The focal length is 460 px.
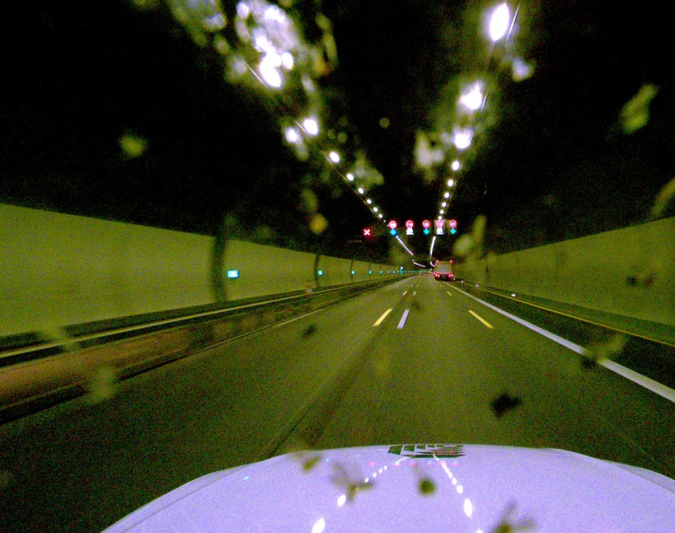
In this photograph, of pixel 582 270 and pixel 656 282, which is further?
pixel 582 270

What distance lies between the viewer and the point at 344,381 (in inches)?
261

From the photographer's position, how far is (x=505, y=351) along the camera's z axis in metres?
8.37

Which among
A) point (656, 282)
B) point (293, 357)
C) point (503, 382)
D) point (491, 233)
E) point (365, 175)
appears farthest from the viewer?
point (491, 233)

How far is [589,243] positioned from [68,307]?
59.7 ft

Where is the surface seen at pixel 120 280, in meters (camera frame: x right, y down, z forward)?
(-6.75, 0.43, 16.33)

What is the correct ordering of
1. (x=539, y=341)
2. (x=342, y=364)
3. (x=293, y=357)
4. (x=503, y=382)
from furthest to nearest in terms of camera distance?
(x=539, y=341)
(x=293, y=357)
(x=342, y=364)
(x=503, y=382)

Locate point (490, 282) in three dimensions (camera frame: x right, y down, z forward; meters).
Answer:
(15.89, 1.67, 45.44)

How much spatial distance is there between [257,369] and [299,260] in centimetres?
2932

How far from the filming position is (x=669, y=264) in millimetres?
11786

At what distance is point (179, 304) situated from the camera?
765 inches

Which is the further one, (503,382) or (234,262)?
(234,262)

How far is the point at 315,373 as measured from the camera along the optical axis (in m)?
7.16

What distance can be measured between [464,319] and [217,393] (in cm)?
997

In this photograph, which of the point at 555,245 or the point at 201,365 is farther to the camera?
the point at 555,245

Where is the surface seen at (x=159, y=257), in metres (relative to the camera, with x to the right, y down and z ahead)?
(-6.31, -0.32, 18.34)

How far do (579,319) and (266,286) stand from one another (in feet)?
63.9

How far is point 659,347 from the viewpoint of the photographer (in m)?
8.43

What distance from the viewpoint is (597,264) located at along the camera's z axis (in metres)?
17.2

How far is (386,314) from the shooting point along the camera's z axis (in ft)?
54.9

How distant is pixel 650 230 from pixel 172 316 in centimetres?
1529

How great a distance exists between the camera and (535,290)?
26.6m

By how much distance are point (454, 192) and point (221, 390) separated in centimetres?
2906
